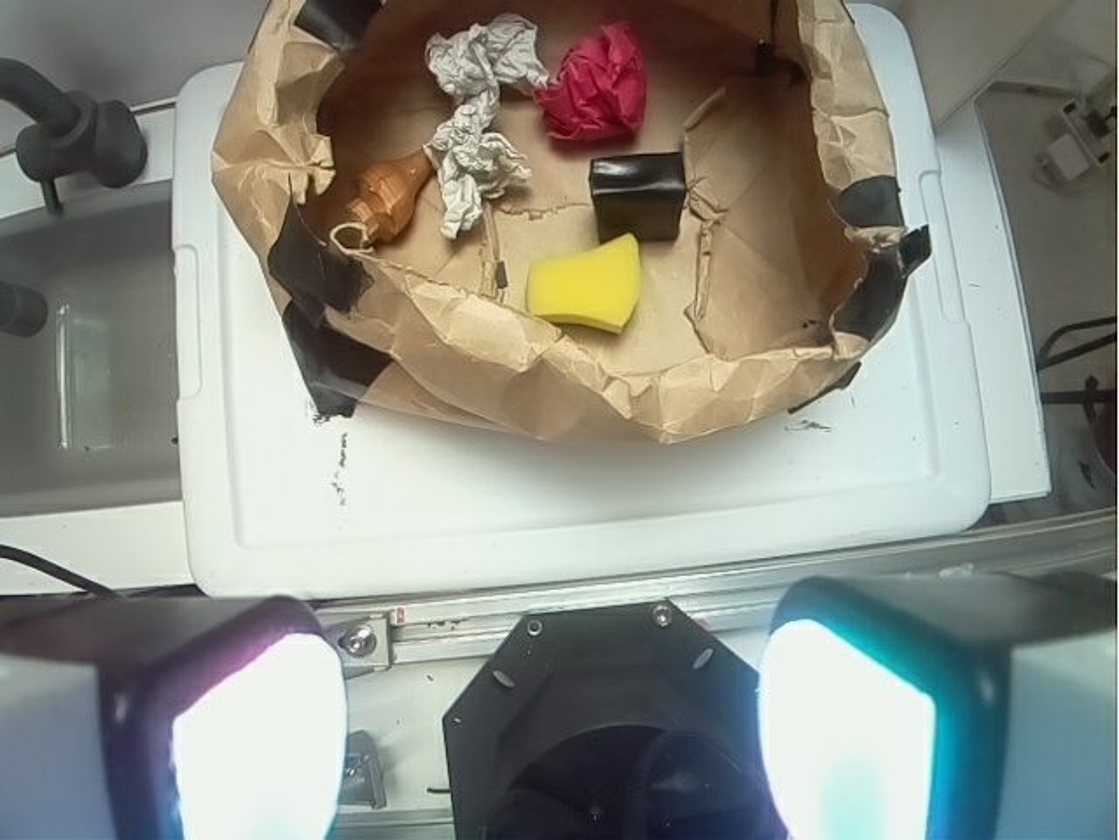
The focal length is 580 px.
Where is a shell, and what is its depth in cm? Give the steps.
Position in the image: (380, 198)
Opposite edges: (374, 163), (408, 221)
Size in the image = √((408 − 374)² + (221 − 163)²) = 67 px
Real size ≈ 3.3 cm
Distance from the camera = focal length × real size ÷ size in the image = 580 × 3.3 ÷ 67 = 28.6 cm
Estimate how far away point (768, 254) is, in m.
0.29
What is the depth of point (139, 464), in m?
0.31
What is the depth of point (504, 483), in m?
0.29
